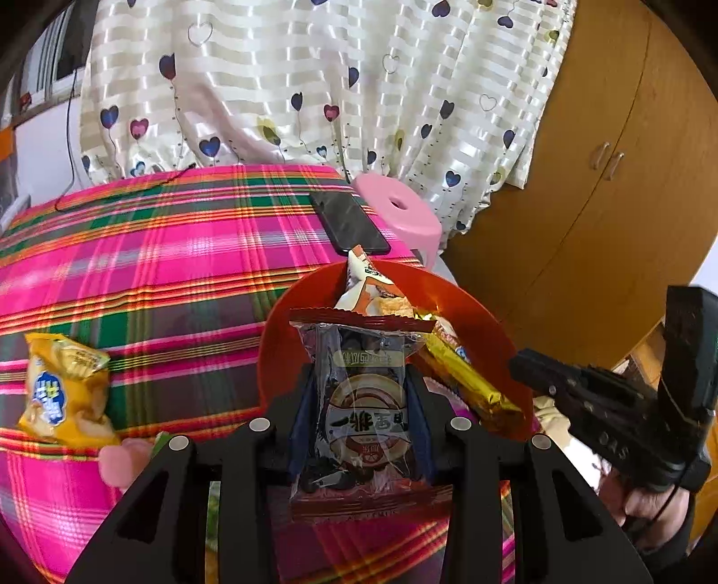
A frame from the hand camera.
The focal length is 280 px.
Question: Does the camera see the spot at pixel [313, 175] from a shorter distance than the spot at pixel [243, 328]?
Answer: No.

Question: which one closer to camera, the spot at pixel [576, 247] or the spot at pixel [473, 279]?
Answer: The spot at pixel [576, 247].

Question: For the log: distance between the spot at pixel [370, 288] and the spot at pixel [473, 279] (inches)?
Answer: 35.7 inches.

Question: The spot at pixel [370, 288] and the spot at pixel [193, 458]: which is further from the camera?
Answer: The spot at pixel [370, 288].

